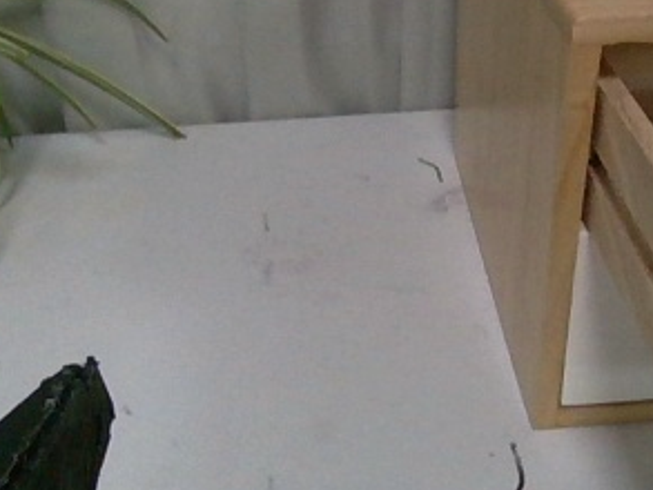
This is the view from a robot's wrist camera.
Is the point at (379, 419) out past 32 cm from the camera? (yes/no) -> Yes
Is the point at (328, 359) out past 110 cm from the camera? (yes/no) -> No
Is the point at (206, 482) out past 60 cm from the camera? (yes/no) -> No
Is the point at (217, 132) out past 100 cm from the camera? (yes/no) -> No
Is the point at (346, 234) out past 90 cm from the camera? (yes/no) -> No
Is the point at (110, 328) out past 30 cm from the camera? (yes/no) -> Yes
